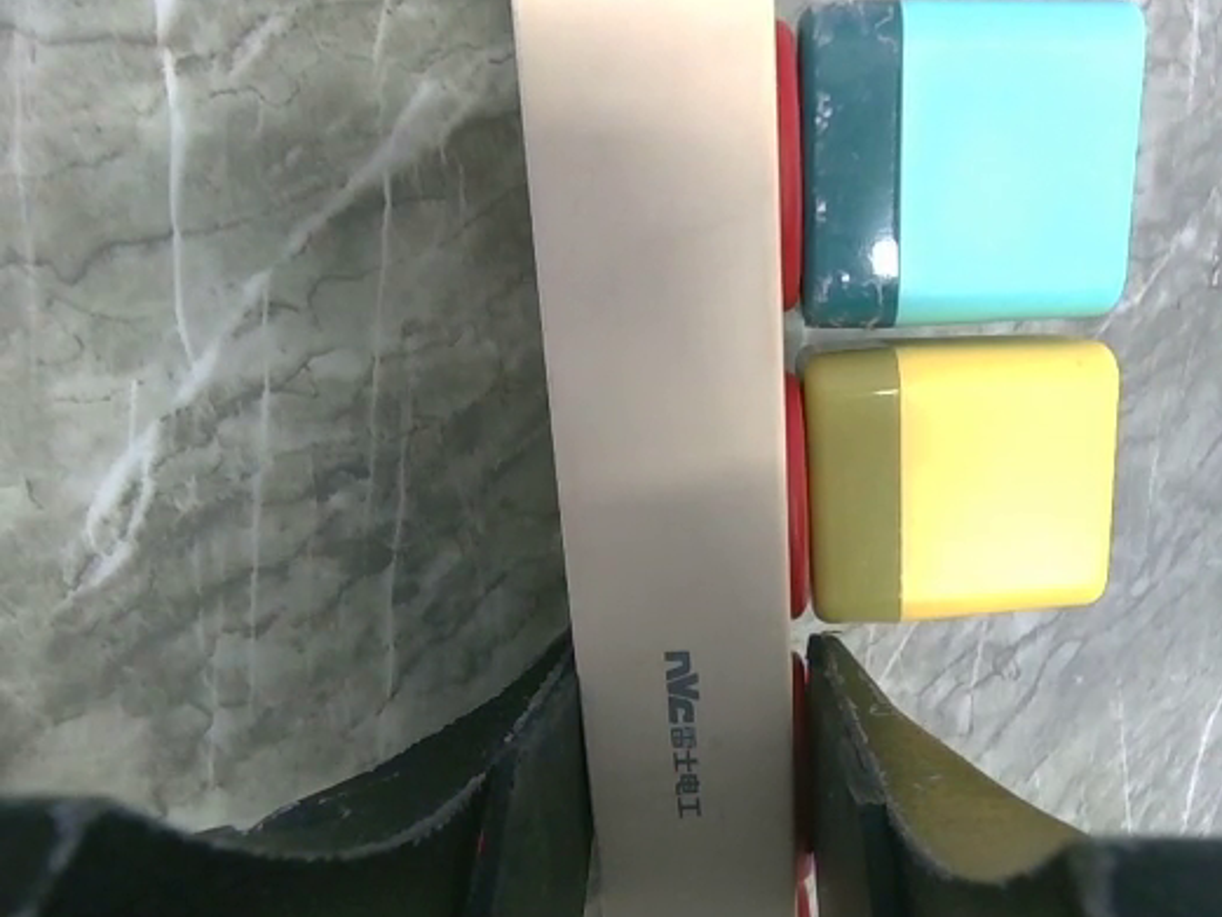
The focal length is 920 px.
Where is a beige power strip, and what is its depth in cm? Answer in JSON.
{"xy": [646, 69], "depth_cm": 9.4}
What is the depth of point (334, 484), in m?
0.131
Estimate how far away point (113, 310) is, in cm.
11.1
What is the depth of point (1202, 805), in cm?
34.6
